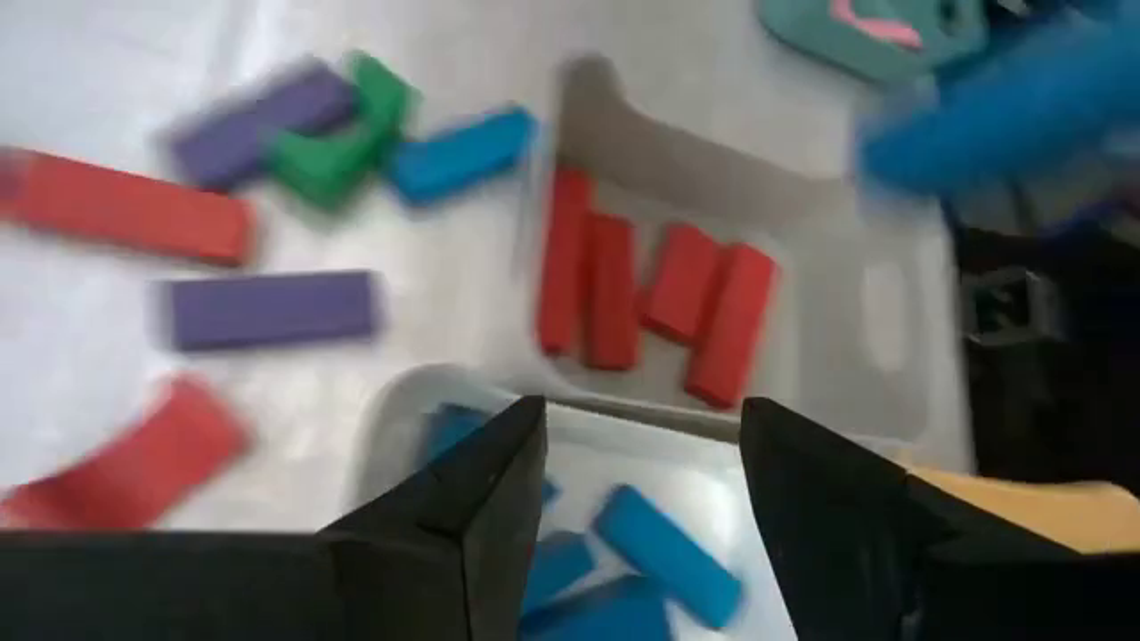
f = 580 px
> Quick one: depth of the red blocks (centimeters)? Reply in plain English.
28.2 centimeters, roughly.
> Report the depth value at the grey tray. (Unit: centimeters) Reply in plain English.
29.4 centimeters, roughly.
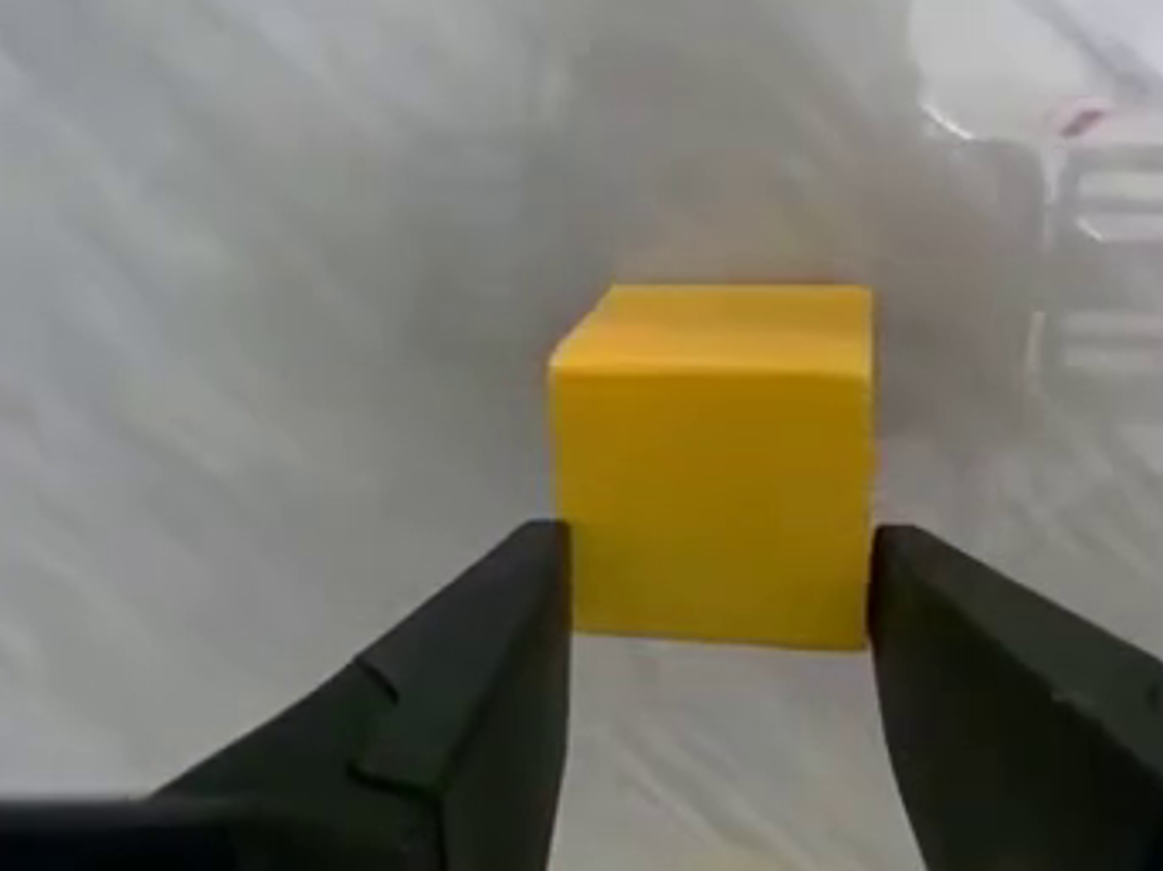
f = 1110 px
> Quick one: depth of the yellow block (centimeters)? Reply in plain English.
10.4 centimeters, roughly.
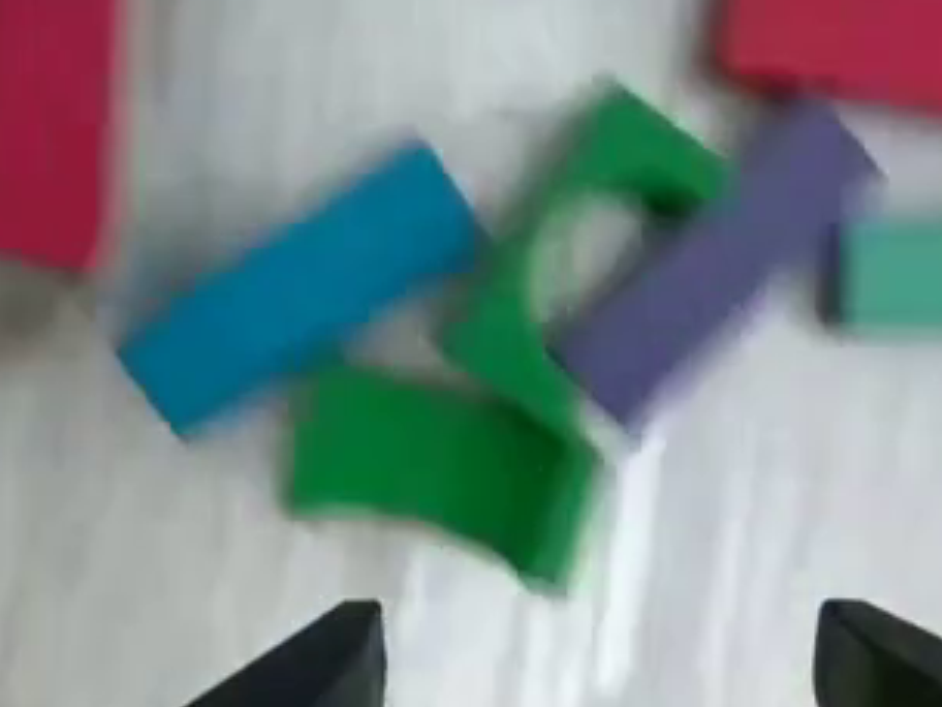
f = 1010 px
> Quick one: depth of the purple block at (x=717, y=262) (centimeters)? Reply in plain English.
21.0 centimeters, roughly.
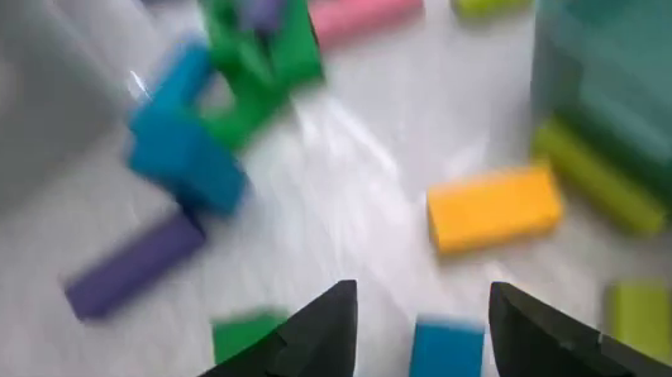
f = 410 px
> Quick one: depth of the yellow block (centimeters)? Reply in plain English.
19.4 centimeters, roughly.
